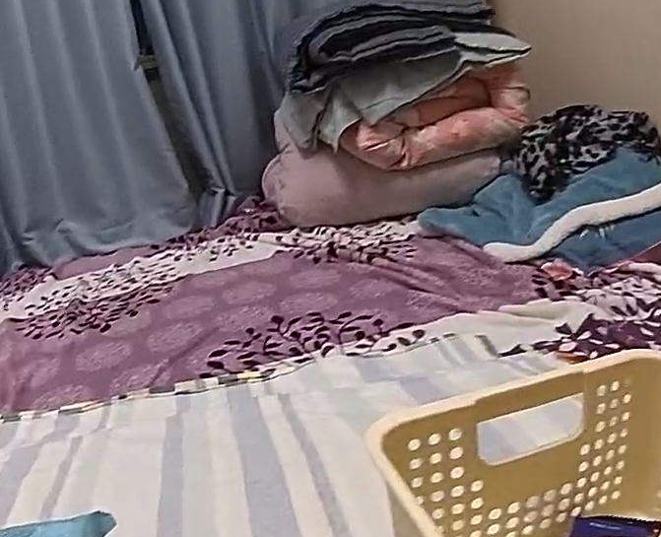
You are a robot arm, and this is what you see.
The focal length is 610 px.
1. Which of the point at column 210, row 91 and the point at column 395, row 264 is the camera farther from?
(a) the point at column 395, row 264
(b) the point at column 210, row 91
b
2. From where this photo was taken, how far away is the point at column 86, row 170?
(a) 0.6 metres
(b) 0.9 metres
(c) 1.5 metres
c
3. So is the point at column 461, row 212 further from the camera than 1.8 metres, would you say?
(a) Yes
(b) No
b
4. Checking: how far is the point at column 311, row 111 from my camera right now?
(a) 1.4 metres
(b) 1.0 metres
a
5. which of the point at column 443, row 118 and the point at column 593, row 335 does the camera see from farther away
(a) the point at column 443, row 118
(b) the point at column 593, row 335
a
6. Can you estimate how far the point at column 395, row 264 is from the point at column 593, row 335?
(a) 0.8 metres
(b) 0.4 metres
b
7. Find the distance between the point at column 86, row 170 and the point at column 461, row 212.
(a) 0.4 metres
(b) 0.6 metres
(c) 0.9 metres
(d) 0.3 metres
c
